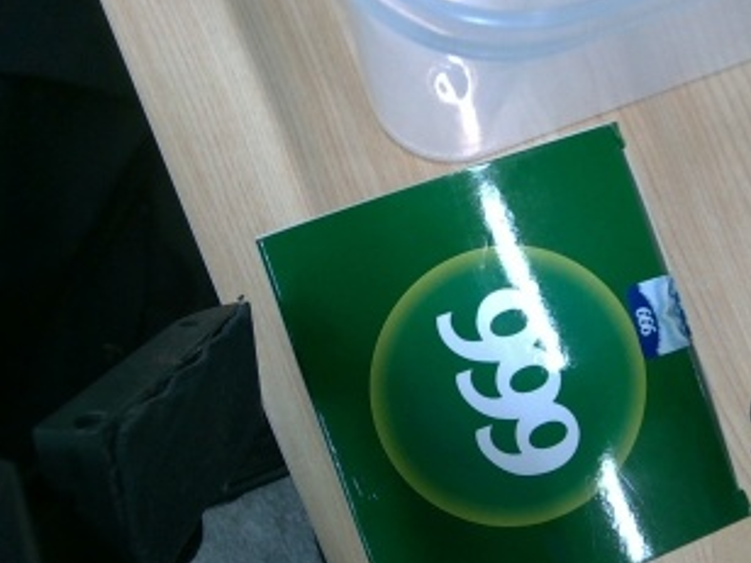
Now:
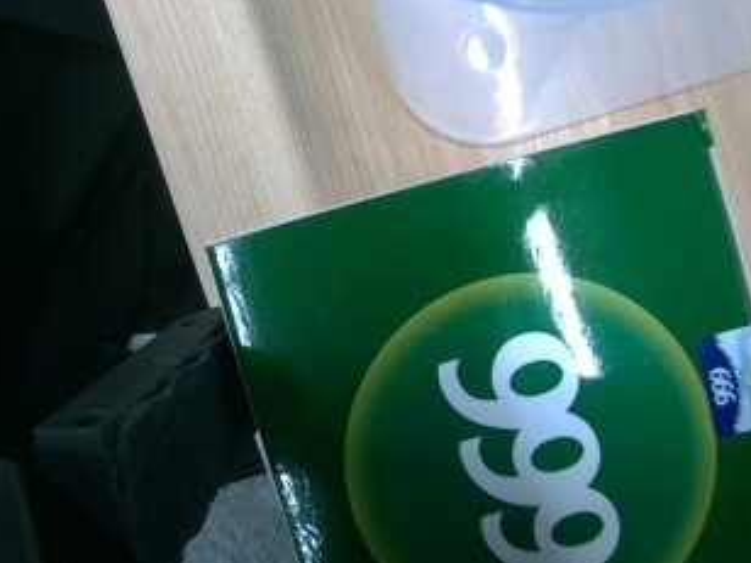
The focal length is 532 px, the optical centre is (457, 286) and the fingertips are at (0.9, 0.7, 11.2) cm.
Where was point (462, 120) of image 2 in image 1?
[434, 142]
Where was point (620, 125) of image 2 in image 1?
[559, 136]
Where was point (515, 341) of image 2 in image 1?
[491, 296]
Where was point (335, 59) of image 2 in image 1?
[324, 96]
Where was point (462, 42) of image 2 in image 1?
[430, 77]
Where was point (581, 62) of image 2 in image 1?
[530, 90]
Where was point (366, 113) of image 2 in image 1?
[353, 140]
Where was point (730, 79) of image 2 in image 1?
[652, 98]
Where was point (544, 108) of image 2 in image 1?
[503, 129]
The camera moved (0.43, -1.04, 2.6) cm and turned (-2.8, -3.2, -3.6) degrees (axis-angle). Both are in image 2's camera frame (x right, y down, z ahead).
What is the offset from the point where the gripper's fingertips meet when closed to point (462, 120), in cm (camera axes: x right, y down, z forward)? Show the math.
Same point in image 1: (434, 142)
Lens distortion: small
Corrected for the turn = (434, 142) rotated by (2.8, 3.2, 3.6) degrees = (474, 114)
Shift in x = 474 - 462 = 12 px
Pixels from centre = 474 - 457 = 17 px
Depth = (focal length · move right - pixels from centre · move ahead) / shift = (532 · 0.43 - 17 · 2.6) / 12 = (228.76 - 44.2) / 12 = 184.56 / 12 = 15.4 cm
Right of the camera = (x - centre x) · depth / focal length = (462 - 457) · 15.4 / 532 = 0.1 cm
Down from the camera = (y - centre y) · depth / focal length = (120 - 286) · 15.4 / 532 = -4.8 cm
From the fingertips = (right, down, depth) - fingertips = (0.1, -4.8, 15.4) - (0.9, 0.7, 11.2) = (-0.8, -5.5, 4.2) cm
Between the fingers? no
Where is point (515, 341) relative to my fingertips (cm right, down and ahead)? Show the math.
Same point in image 1: (491, 296)
Lens distortion: small
Corrected for the turn = (491, 296) rotated by (2.8, 3.2, 3.6) degrees = (521, 273)
Shift in y = 273 - 341 = -68 px
Pixels from centre = 273 - 286 = -13 px
Depth = (focal length · move down - pixels from centre · move ahead) / shift = (532 · (-1.04) - (-13) · 2.6) / (-68) = (-553.28 - (-33.8)) / (-68) = -519.48 / (-68) = 7.6 cm
Right of the camera = (x - centre x) · depth / focal length = (515 - 457) · 7.6 / 532 = 0.8 cm
Down from the camera = (y - centre y) · depth / focal length = (341 - 286) · 7.6 / 532 = 0.8 cm
From the fingertips = (right, down, depth) - fingertips = (0.8, 0.8, 7.6) - (0.9, 0.7, 11.2) = (-0.1, 0.1, -3.6) cm
Between the fingers? maybe
